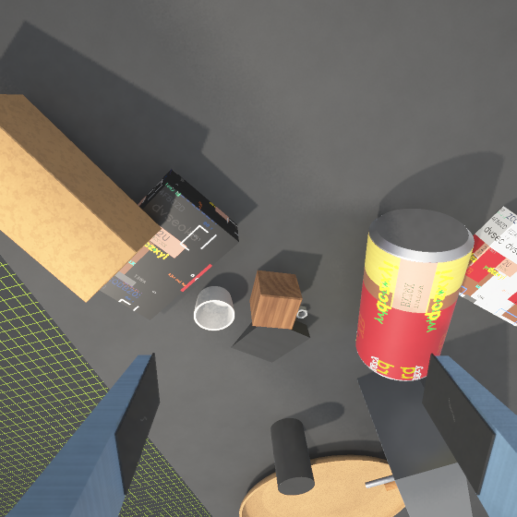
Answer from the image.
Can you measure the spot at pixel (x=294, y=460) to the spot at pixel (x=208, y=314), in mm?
roughly 189 millimetres
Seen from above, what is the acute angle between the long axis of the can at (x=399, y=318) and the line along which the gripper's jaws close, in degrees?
roughly 86°
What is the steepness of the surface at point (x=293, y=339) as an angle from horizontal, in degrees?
roughly 16°
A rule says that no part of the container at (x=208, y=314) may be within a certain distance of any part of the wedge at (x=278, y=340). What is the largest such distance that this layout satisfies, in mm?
roughly 26 millimetres
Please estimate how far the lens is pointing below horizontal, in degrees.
roughly 55°
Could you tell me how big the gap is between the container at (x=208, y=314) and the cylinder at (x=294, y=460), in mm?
roughly 176 millimetres
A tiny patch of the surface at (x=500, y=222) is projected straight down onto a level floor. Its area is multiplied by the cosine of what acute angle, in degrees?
roughly 90°
